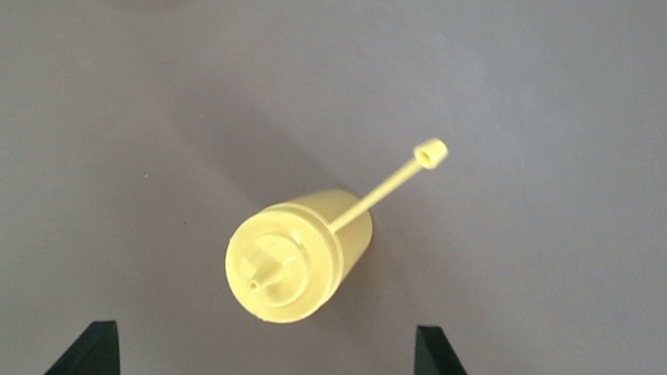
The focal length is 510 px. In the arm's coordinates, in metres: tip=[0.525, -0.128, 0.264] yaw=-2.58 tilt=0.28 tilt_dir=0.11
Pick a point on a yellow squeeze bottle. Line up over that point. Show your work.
Yellow squeeze bottle: at (297, 248)
Where the gripper would land: (333, 264)
Gap right in the image: about -0.017 m
Gap up in the image: about 0.011 m
Image right, in the arm's axes = (cos(yaw), sin(yaw)) = (cos(-2.58), sin(-2.58)) = (-0.846, -0.533)
Image up, in the arm's axes = (-sin(yaw), cos(yaw)) = (0.533, -0.846)
Move = gap right * image right + gap up * image up = -0.017 * (-0.846, -0.533) + 0.011 * (0.533, -0.846) = (0.020, 0.000) m
Goal = tip + move = (0.525, -0.128) + (0.020, 0.000) = (0.545, -0.128) m
Distance to move = sqrt(0.020^2 + 0.000^2) = 0.02000 m
Lined up before moving (within 0.02 m)? 0.02000 >= 0.02, so no
